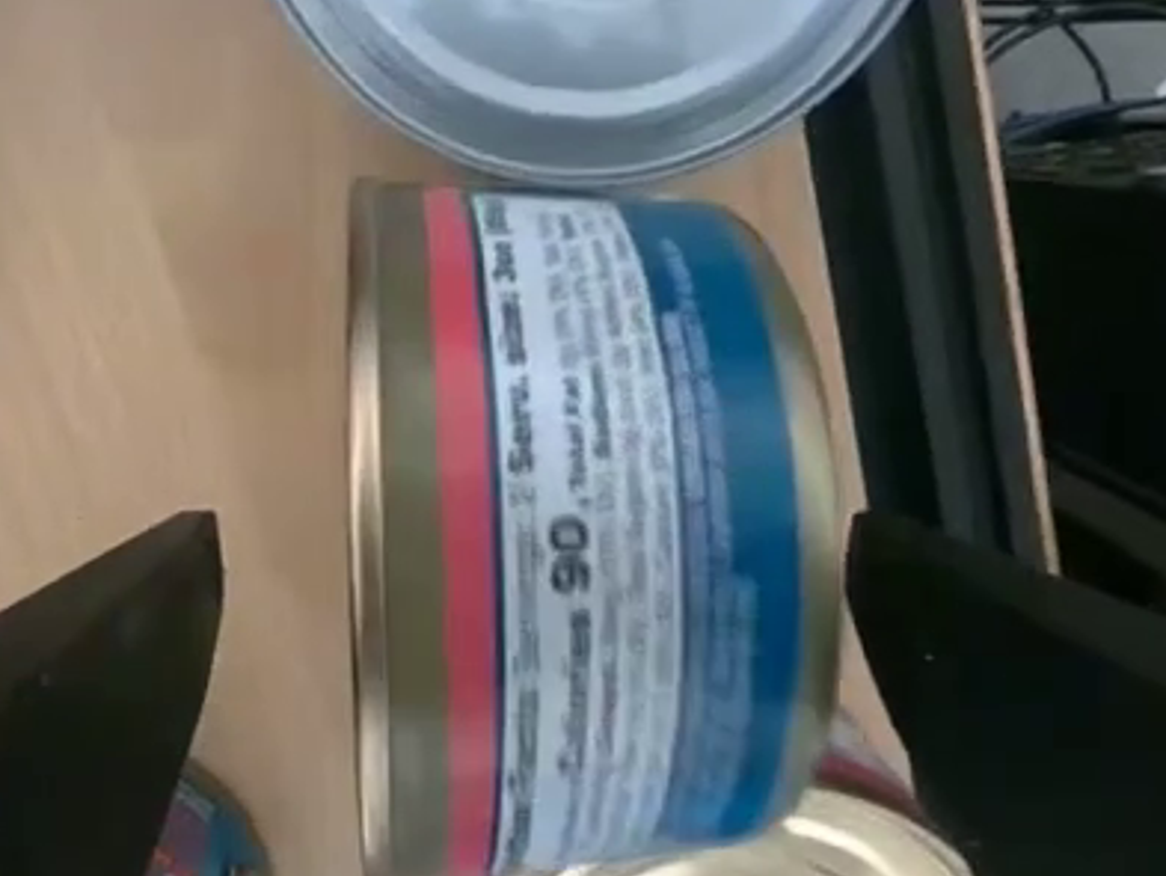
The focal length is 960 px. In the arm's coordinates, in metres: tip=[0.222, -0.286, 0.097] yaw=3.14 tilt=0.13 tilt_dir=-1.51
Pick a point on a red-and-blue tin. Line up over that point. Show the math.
Red-and-blue tin: pixel (585, 518)
Spot straight below the gripper: (536, 548)
Offset right in the image ≈ 0.002 m
Offset up in the image ≈ 0.012 m
Image right, in the arm's axes = (cos(yaw), sin(yaw)) = (cos(3.14), sin(3.14)) = (-1.000, 0.002)
Image up, in the arm's axes = (-sin(yaw), cos(yaw)) = (-0.002, -1.000)
Move = offset right × image right + offset up × image up = 0.002 × (-1.000, 0.002) + 0.012 × (-0.002, -1.000) = (-0.002, -0.012) m
Target = tip + move = (0.222, -0.286) + (-0.002, -0.012) = (0.220, -0.298) m
Length of the move = √((-0.002)² + (-0.012)²) = 0.012 m
Lined up to begin with (within 0.02 m)? 0.012 < 0.02, so yes
